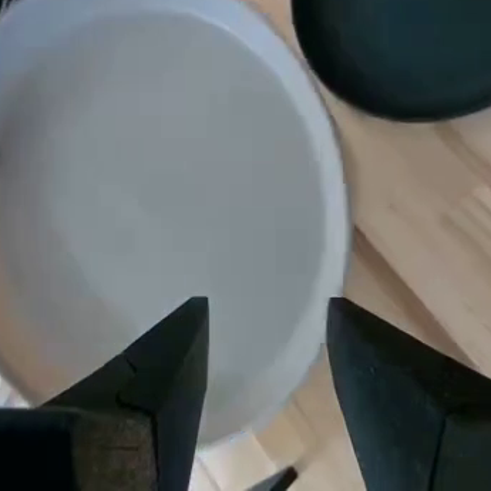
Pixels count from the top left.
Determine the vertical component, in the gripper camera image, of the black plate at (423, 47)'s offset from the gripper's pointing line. Up: 7.2 cm
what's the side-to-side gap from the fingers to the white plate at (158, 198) Left: 4.2 cm
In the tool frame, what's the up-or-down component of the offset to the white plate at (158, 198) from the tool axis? Up: 0.4 cm
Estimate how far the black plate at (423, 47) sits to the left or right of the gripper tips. Right: 11.9 cm
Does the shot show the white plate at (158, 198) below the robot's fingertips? No
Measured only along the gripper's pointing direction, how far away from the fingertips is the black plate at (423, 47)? ~24.2 cm
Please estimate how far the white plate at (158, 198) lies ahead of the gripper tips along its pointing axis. ~9.6 cm
